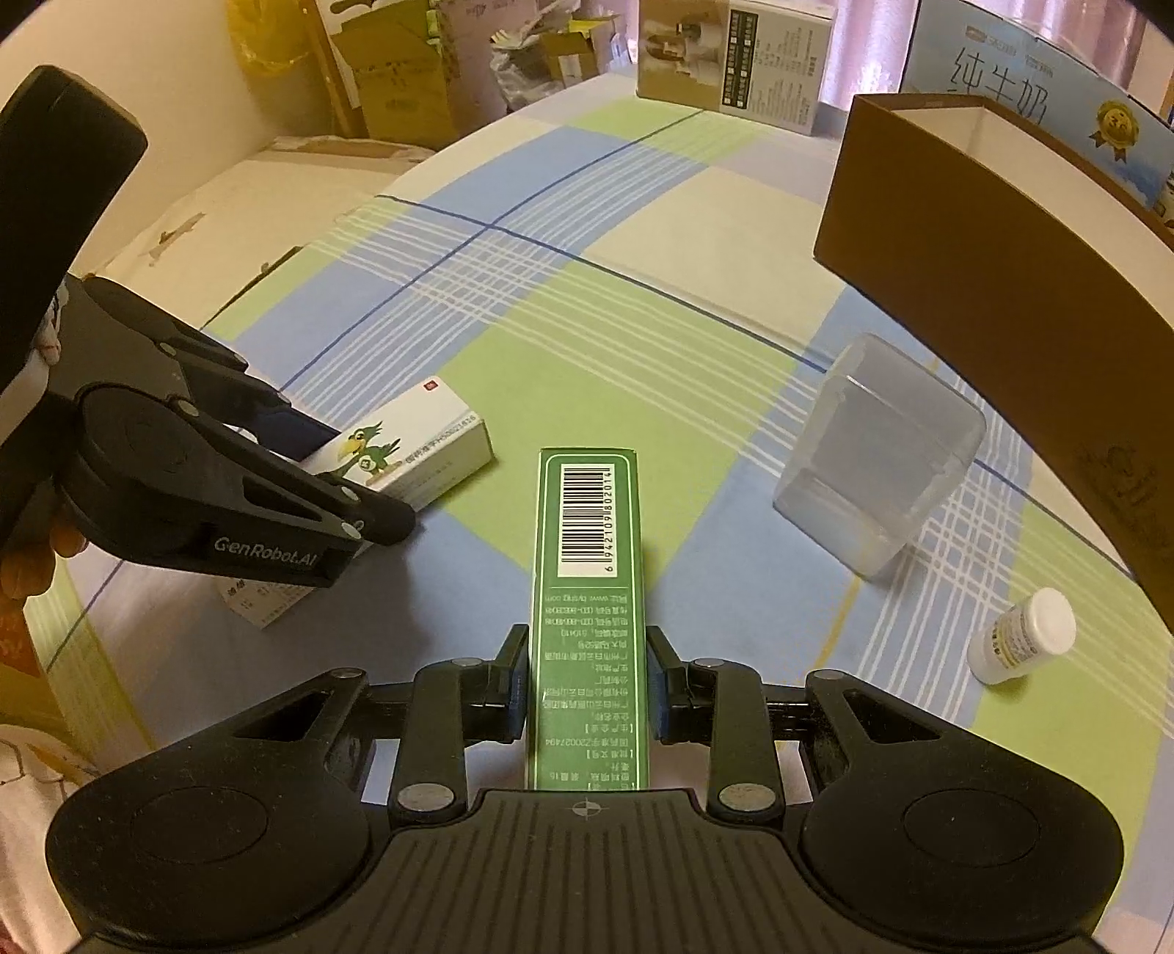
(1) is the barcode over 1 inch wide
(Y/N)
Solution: N
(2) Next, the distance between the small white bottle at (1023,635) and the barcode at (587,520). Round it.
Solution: about 6 inches
